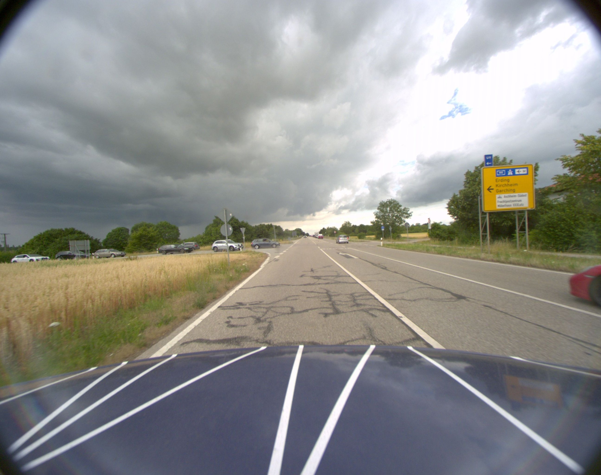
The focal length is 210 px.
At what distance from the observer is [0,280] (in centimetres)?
673

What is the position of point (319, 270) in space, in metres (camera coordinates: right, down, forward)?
(0.81, 1.39, 9.72)

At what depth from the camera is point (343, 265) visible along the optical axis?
1064 cm

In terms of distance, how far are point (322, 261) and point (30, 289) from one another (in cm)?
1077

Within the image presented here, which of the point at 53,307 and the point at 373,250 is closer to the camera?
the point at 53,307

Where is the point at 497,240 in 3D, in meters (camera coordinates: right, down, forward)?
(19.07, 0.05, 20.61)

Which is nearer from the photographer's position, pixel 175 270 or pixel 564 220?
pixel 175 270

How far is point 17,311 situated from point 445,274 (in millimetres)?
10954

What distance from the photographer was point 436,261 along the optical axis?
11.0 m

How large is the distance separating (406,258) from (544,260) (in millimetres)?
5524

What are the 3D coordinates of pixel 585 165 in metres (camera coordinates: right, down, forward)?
(18.16, -4.75, 13.51)

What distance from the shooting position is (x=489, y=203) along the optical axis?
1124 cm

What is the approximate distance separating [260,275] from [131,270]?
15.5 feet

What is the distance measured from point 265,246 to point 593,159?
96.4ft

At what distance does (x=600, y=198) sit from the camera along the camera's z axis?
12.5 meters

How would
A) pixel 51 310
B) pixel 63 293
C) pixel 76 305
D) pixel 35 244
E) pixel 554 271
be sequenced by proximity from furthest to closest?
1. pixel 35 244
2. pixel 554 271
3. pixel 63 293
4. pixel 76 305
5. pixel 51 310

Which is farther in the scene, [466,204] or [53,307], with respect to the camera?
[466,204]

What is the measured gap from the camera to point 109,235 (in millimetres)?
72240

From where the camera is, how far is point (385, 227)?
4480 cm

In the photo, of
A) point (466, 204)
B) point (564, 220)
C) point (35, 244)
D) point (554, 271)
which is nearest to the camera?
point (554, 271)

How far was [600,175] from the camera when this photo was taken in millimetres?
12435

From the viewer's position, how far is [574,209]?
1256 centimetres

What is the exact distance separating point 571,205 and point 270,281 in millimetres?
18972
